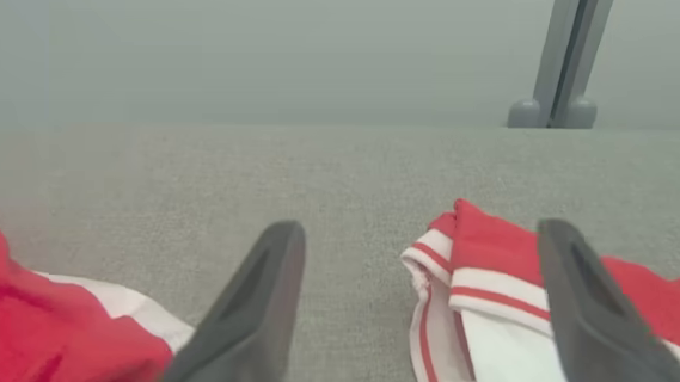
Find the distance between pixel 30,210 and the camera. 12.9 inches
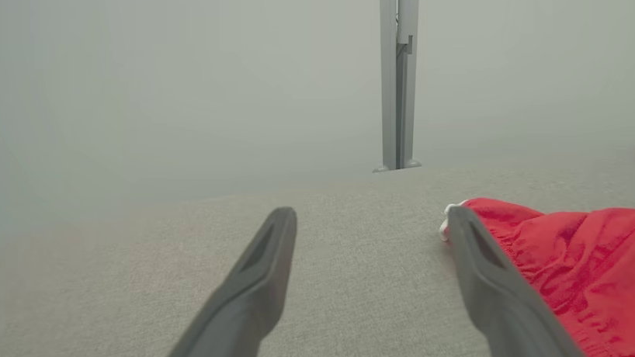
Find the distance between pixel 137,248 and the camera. 14.6 inches
